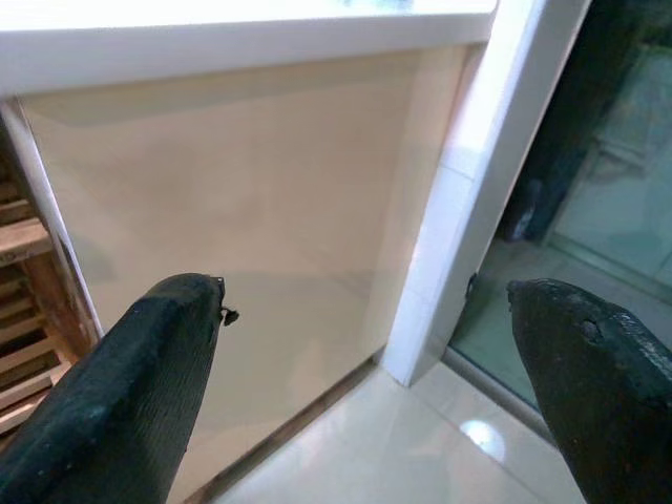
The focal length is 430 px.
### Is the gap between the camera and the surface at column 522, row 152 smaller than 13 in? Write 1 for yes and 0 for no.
0

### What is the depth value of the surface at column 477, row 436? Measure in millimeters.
907 mm

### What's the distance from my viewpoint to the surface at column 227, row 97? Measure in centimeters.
34.9 cm

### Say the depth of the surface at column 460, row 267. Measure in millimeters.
794 mm

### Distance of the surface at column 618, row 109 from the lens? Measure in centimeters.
96.3 cm

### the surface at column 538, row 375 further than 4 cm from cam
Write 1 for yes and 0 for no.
1

